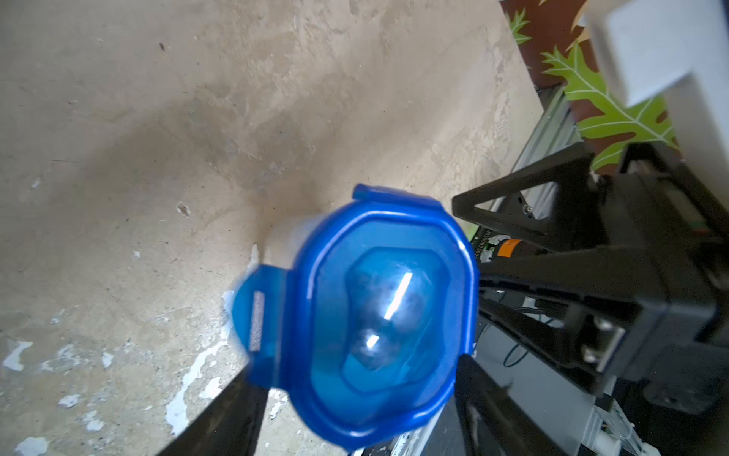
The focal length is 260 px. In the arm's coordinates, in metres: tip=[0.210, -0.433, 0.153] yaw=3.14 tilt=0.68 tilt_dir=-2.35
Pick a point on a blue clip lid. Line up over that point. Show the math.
Blue clip lid: at (379, 316)
Where the gripper would land: (362, 370)
Offset right in the image ≈ 0.002 m
Offset up in the image ≈ 0.020 m
Image right, in the arm's axes = (cos(yaw), sin(yaw)) = (cos(3.14), sin(3.14)) = (-1.000, 0.002)
Image up, in the arm's axes = (-sin(yaw), cos(yaw)) = (-0.002, -1.000)
Move = offset right × image right + offset up × image up = 0.002 × (-1.000, 0.002) + 0.020 × (-0.002, -1.000) = (-0.002, -0.020) m
Goal = tip + move = (0.210, -0.433) + (-0.002, -0.020) = (0.208, -0.453) m
Length of the move = √((-0.002)² + (-0.020)²) = 0.02010 m
Lined up before the move (within 0.02 m)? 0.02010 ≥ 0.02, so no
